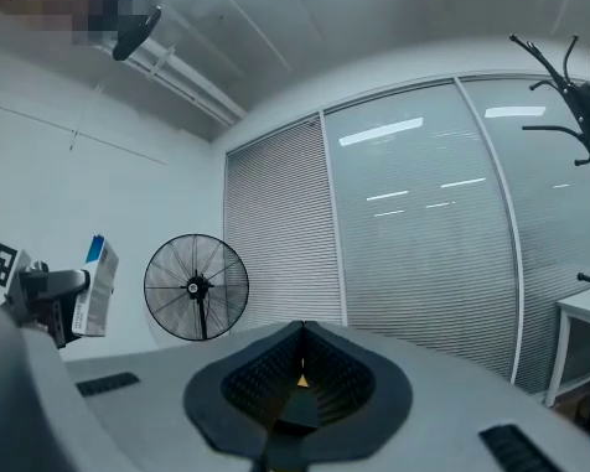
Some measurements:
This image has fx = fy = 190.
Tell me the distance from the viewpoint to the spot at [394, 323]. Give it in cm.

Depth: 97.7cm.

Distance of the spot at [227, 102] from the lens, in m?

Depth: 1.558m.

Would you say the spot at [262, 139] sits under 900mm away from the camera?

No

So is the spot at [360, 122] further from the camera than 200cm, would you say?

No

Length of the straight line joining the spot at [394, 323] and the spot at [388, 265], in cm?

They're about 36.1cm apart.

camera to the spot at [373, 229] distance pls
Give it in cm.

The spot at [373, 229] sits about 109.6cm away.

